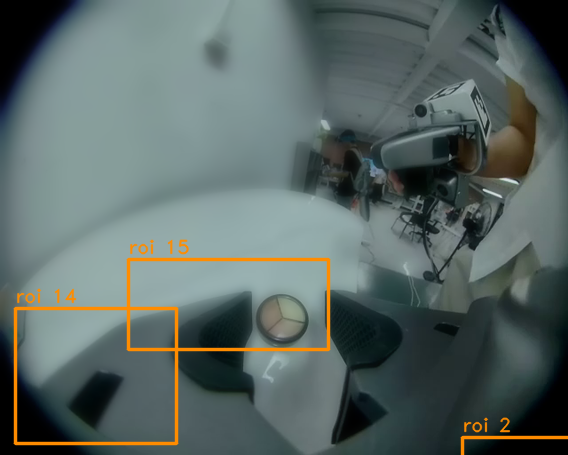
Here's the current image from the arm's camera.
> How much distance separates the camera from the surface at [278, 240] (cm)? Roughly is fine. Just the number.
24
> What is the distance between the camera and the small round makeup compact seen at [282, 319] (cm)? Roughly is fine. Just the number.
11
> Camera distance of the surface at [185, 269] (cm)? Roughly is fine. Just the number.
15
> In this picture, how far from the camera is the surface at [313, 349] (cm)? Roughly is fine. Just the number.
10
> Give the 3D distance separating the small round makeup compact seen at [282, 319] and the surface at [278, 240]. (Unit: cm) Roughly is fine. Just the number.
15
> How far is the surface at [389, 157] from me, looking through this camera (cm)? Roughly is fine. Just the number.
9
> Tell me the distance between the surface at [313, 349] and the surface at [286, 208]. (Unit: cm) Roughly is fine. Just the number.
34
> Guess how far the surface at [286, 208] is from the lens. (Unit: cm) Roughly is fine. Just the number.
39
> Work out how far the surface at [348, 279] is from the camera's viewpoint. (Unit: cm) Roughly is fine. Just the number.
18
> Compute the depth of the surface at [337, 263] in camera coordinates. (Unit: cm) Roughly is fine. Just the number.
21
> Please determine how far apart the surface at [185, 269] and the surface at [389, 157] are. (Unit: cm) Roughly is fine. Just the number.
26
